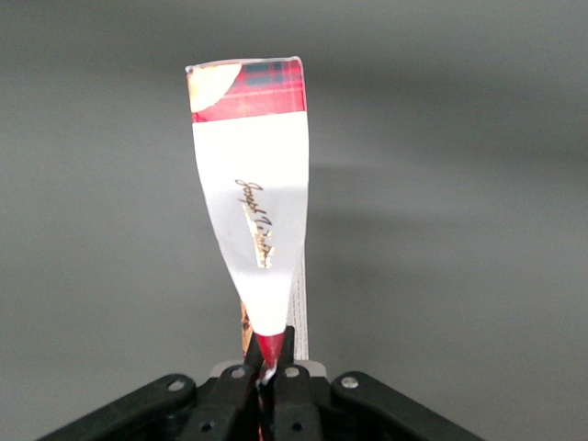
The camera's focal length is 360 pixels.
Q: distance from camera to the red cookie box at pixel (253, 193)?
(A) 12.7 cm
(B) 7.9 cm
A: (A) 12.7 cm
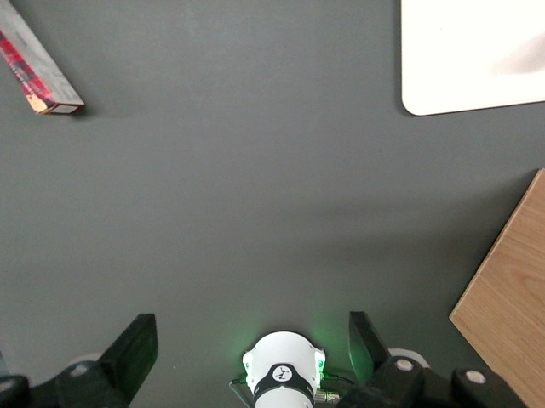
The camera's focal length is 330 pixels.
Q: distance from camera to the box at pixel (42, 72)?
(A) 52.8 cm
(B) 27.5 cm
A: (A) 52.8 cm
